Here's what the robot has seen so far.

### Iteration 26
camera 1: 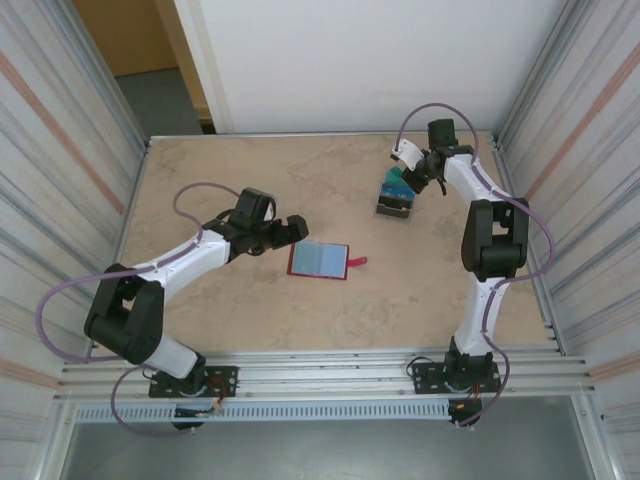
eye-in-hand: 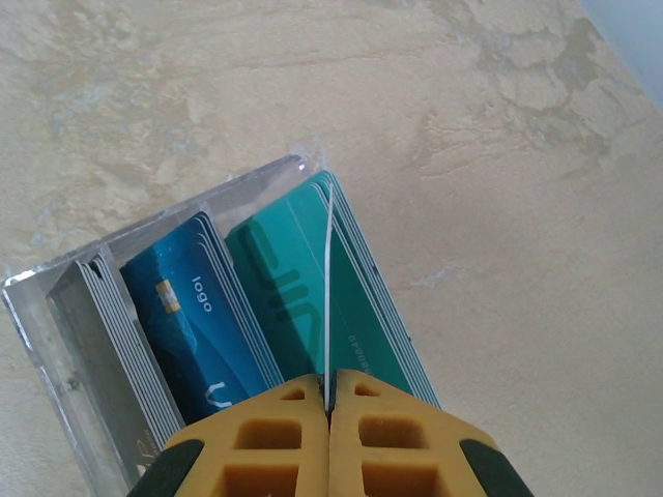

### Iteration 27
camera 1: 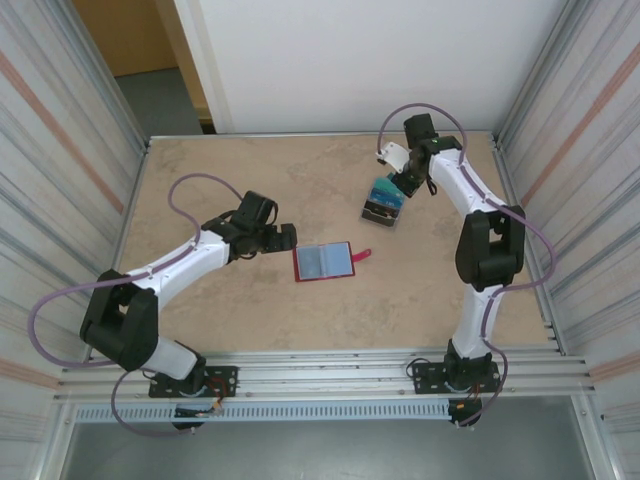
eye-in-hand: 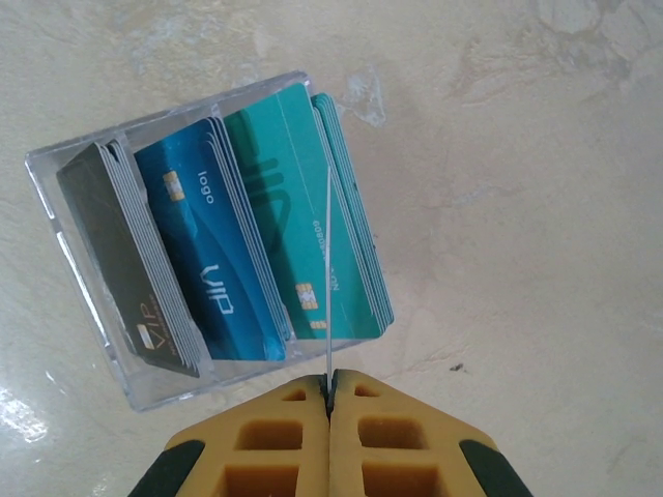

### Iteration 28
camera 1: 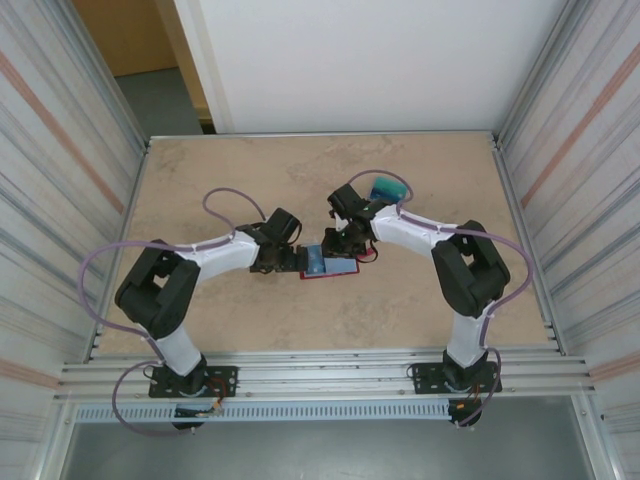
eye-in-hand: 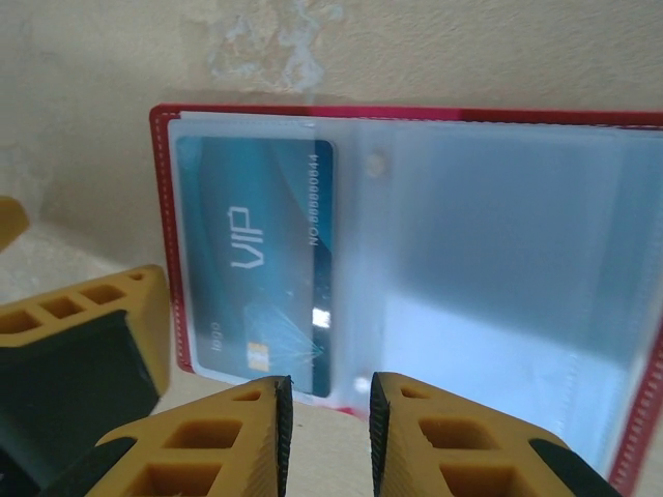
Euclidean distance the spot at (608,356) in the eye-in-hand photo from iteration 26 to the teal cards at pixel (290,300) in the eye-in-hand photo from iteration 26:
19 centimeters.
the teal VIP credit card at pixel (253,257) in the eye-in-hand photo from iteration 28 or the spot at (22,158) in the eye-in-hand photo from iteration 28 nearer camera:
The teal VIP credit card at pixel (253,257) in the eye-in-hand photo from iteration 28.
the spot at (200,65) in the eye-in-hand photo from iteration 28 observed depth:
13 centimeters.
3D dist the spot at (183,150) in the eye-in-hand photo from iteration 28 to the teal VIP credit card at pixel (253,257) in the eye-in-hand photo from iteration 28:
4 centimeters.
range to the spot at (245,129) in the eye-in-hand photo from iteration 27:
15 centimeters.
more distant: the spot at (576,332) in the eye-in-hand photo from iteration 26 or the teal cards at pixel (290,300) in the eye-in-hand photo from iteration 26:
The spot at (576,332) in the eye-in-hand photo from iteration 26.
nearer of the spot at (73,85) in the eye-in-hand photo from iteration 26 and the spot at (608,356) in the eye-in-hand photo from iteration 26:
The spot at (73,85) in the eye-in-hand photo from iteration 26.
